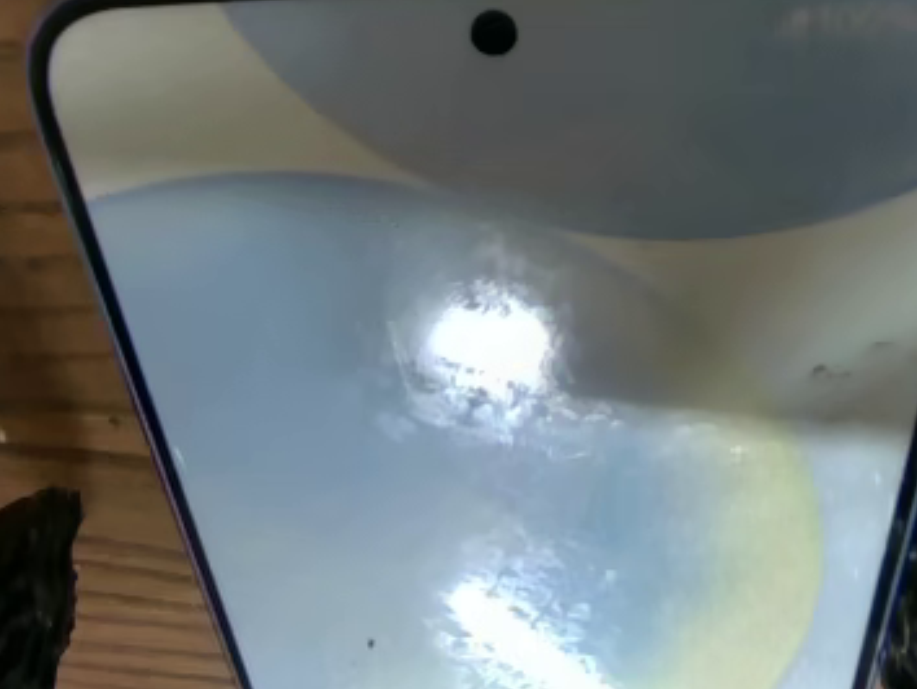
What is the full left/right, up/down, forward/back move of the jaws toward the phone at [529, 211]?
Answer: 0.5 centimeters right, 4.3 centimeters up, 0.4 centimeters back
